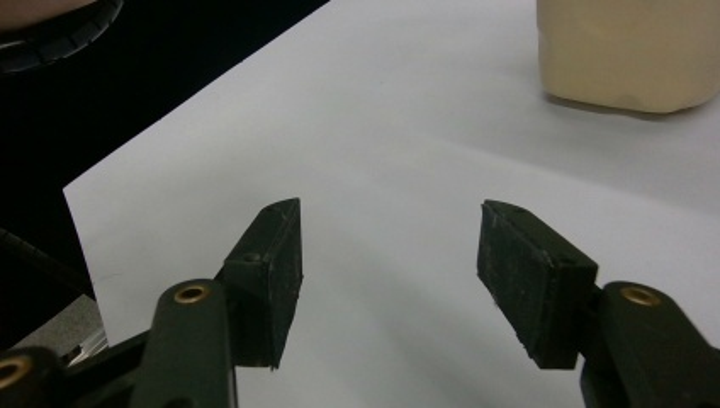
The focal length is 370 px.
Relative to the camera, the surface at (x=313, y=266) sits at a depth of 0.200 metres.
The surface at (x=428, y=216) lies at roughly 0.194 metres from the camera.
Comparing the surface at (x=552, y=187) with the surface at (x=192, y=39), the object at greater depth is the surface at (x=192, y=39).
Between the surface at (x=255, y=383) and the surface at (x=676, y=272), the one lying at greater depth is the surface at (x=255, y=383).
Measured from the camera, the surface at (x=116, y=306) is 0.235 metres away.
